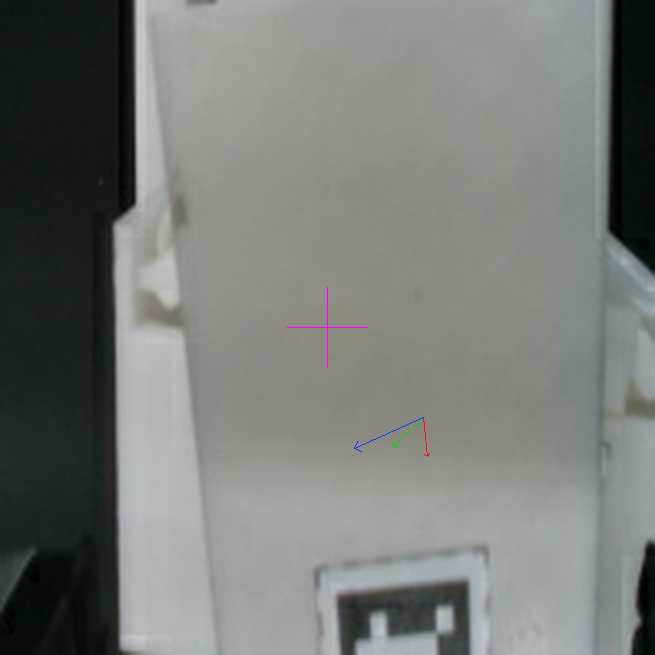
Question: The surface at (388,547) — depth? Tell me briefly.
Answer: 0.077 metres, roughly.

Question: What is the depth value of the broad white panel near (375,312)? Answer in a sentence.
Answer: Its depth is about 0.070 metres.

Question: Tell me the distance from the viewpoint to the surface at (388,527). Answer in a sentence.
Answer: The depth is 0.076 metres.

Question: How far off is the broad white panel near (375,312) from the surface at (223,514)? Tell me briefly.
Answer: Straight line: 0.029 metres.

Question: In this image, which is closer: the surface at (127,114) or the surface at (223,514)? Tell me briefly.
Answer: the surface at (223,514)

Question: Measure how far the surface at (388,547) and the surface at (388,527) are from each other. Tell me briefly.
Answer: Approximately 0.002 metres.

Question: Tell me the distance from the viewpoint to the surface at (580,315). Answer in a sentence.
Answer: The surface at (580,315) sits about 0.069 metres away.

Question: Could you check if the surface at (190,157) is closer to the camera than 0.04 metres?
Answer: No.

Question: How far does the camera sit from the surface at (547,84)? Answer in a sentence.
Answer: It's 0.064 metres away.

